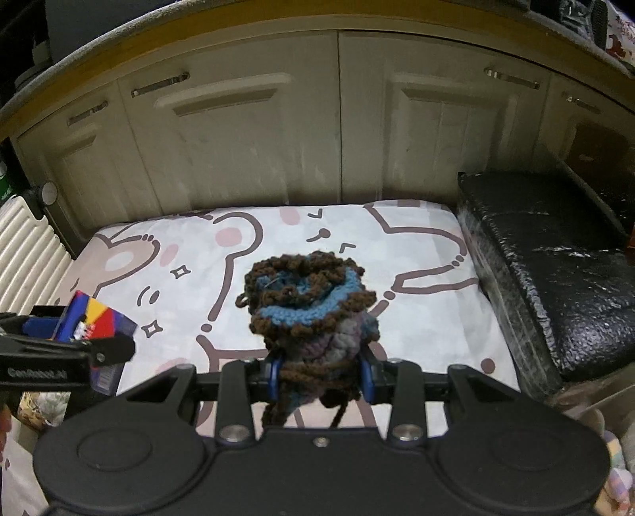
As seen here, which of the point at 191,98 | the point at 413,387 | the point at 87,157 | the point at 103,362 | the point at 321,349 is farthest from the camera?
the point at 87,157

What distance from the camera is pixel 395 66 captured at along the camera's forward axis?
0.327m

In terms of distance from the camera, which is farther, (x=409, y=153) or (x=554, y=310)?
(x=409, y=153)

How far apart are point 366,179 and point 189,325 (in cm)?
35.1

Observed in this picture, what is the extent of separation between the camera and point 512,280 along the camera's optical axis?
0.955ft

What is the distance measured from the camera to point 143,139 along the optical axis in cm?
39.8

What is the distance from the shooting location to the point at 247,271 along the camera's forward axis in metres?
0.396

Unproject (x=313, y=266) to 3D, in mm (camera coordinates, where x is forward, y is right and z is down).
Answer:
(133, -5, -4)

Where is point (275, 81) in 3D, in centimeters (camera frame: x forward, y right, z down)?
(34.9, -6.8, -27.4)

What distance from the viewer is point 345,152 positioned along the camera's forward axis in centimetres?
43.6

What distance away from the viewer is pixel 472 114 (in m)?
0.368

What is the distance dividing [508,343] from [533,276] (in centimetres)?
8.5

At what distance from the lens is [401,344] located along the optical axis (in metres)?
0.314

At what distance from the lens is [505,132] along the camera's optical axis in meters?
0.380

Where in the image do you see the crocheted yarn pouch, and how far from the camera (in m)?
[307, 301], 0.121 m

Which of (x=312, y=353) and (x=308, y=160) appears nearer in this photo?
(x=312, y=353)

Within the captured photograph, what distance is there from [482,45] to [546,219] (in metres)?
0.268

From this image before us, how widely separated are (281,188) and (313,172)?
0.063 metres
